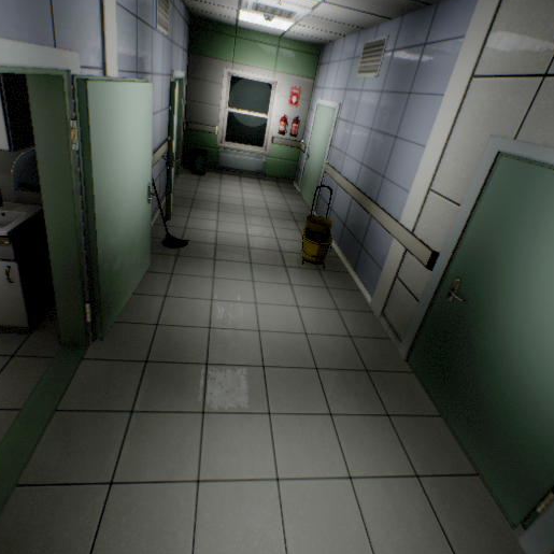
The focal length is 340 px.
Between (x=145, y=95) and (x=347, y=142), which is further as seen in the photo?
(x=347, y=142)

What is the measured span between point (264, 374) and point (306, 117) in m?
7.46

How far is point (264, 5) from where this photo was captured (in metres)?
4.78

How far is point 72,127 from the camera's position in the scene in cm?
211

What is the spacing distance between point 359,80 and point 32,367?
5699 millimetres

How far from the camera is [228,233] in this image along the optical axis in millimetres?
5598

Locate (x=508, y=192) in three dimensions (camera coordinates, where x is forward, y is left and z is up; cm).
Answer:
(246, -167, 62)

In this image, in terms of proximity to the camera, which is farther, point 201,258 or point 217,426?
point 201,258

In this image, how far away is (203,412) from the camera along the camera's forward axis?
8.54ft

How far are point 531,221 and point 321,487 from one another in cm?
223

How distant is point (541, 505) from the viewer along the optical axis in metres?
2.08

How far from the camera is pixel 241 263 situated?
4790mm

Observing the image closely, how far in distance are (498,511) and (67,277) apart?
3428 millimetres

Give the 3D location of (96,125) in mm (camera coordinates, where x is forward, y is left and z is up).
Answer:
(2254, 1203, 1013)

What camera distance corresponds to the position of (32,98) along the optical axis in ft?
6.52

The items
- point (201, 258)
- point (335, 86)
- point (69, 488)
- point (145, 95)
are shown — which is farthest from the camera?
point (335, 86)

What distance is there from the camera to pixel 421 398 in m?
3.13

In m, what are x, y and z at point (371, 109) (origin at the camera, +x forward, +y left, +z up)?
(4.87, -1.37, 2.43)

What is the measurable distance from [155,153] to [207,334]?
2844 mm

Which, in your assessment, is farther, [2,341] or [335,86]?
[335,86]

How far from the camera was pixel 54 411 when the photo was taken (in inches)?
93.9

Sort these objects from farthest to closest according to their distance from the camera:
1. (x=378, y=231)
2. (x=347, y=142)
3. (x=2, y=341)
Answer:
(x=347, y=142)
(x=378, y=231)
(x=2, y=341)

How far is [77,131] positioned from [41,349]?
179cm
